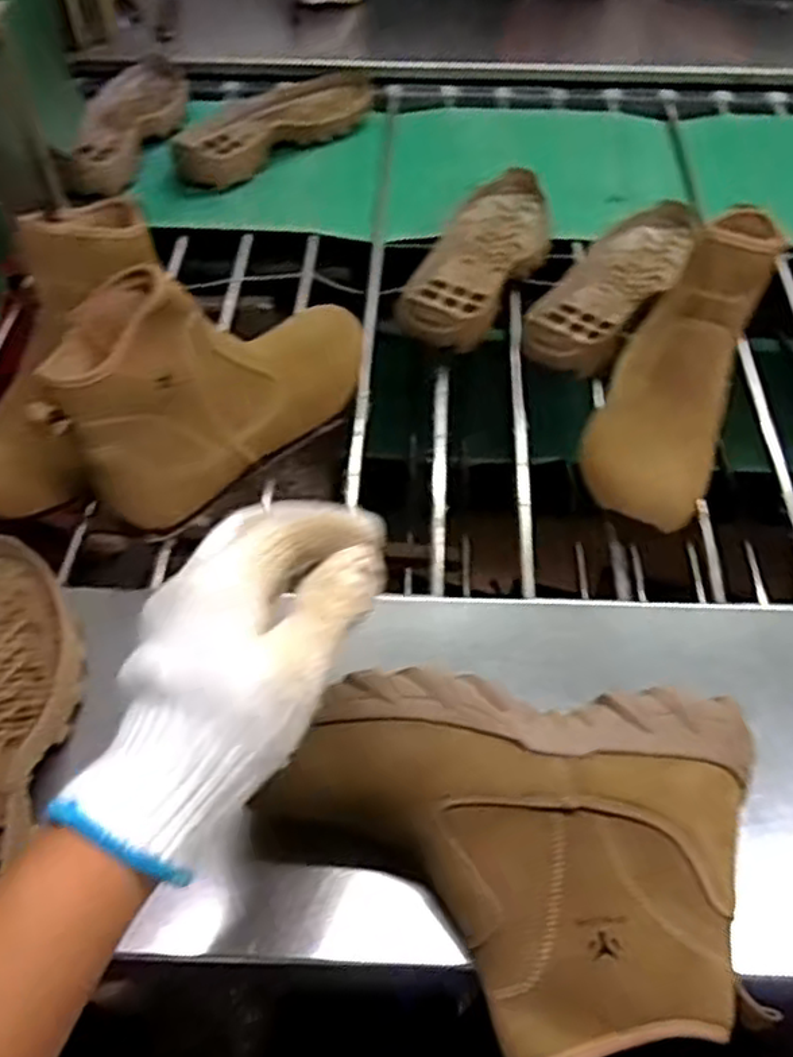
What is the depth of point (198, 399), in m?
0.582
